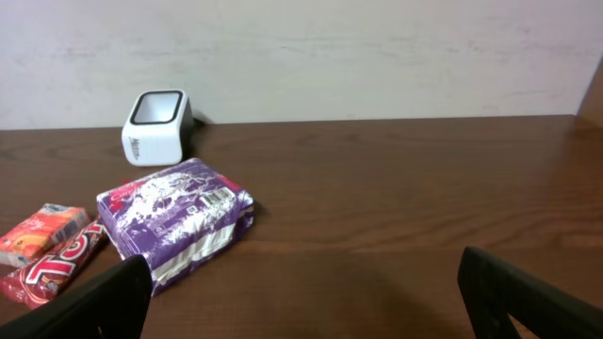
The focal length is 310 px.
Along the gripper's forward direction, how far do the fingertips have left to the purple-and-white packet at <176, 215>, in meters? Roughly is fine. 0.16 m
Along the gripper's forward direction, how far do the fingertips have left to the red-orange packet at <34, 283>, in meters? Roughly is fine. 0.13 m
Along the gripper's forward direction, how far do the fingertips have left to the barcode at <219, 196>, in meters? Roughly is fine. 0.20 m
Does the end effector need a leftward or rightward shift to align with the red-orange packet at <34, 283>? Left
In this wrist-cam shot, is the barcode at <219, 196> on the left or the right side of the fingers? Left
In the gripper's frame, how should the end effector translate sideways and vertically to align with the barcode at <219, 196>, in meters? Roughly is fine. Left 0.08 m / down 0.08 m
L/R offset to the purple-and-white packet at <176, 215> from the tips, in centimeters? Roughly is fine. Left 11 cm
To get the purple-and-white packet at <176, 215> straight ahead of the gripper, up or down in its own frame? Down
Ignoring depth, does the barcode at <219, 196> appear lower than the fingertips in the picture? No
